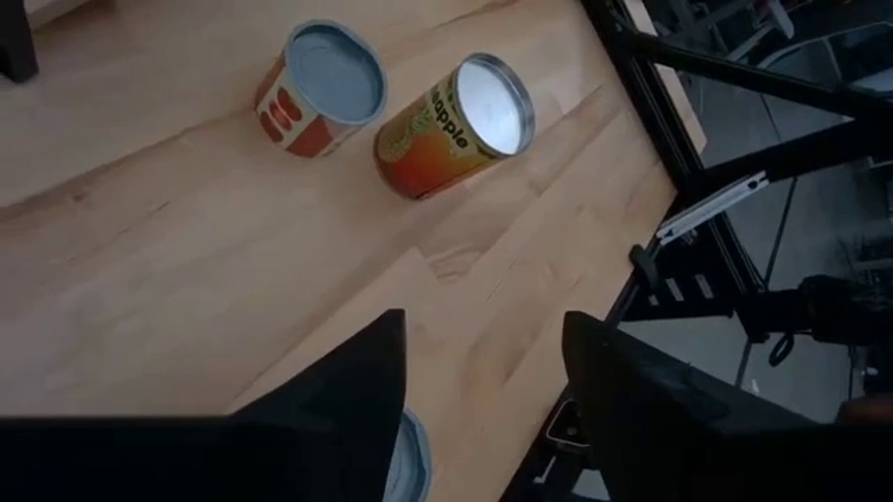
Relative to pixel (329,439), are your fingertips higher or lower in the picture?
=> Higher.
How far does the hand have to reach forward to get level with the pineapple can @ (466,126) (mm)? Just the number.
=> 179
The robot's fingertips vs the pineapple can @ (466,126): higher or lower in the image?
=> Lower.
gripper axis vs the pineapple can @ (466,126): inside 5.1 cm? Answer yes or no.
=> Yes.
